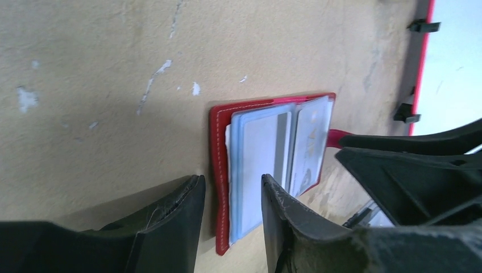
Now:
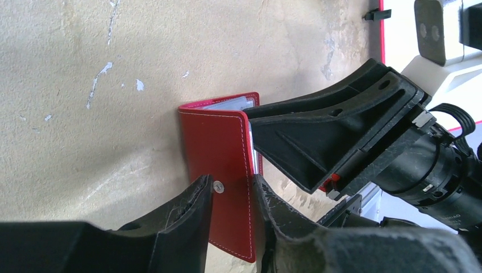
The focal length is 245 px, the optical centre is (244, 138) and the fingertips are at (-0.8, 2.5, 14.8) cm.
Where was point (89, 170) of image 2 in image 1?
[130, 187]
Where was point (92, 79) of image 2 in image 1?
[148, 79]
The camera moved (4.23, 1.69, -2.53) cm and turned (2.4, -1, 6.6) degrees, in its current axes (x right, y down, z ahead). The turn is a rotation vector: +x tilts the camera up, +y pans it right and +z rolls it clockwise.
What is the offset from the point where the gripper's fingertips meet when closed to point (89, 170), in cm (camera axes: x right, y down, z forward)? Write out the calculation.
Same point in image 1: (130, 187)
Lens distortion: small
Corrected for the turn = (130, 187) rotated by (-2.4, 1, -6.6) degrees = (141, 210)
Parallax in x = 141 − 89 = 52 px
Pixels from centre = 141 − 244 = -103 px
Depth = (focal length × move right − pixels from centre × move ahead) / parallax = (245 × 4.23 − (-103) × (-2.53)) / 52 = (1036.35 − 260.59) / 52 = 775.76 / 52 = 14.9 cm
Right of the camera = (x − centre x) × depth / focal length = (89 − 244) × 14.9 / 245 = -9.4 cm
Down from the camera = (y − centre y) × depth / focal length = (170 − 138) × 14.9 / 245 = 1.9 cm
Offset = (right, down, depth) − fingertips = (-9.4, 1.9, 14.9) − (-0.8, 2.5, 14.8) = (-8.6, -0.6, 0.1) cm
Between the fingers? no
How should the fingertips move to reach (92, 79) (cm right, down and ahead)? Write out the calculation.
Same point in image 1: (148, 79)
Lens distortion: small
Corrected for the turn = (148, 79) rotated by (-2.4, 1, -6.6) degrees = (148, 101)
Parallax in x = 148 − 92 = 56 px
Pixels from centre = 148 − 244 = -96 px
Depth = (focal length × move right − pixels from centre × move ahead) / parallax = (245 × 4.23 − (-96) × (-2.53)) / 56 = (1036.35 − 242.88) / 56 = 793.47 / 56 = 14.2 cm
Right of the camera = (x − centre x) × depth / focal length = (92 − 244) × 14.2 / 245 = -8.8 cm
Down from the camera = (y − centre y) × depth / focal length = (79 − 138) × 14.2 / 245 = -3.4 cm
Offset = (right, down, depth) − fingertips = (-8.8, -3.4, 14.2) − (-0.8, 2.5, 14.8) = (-8.0, -5.9, -0.6) cm
Between the fingers? no
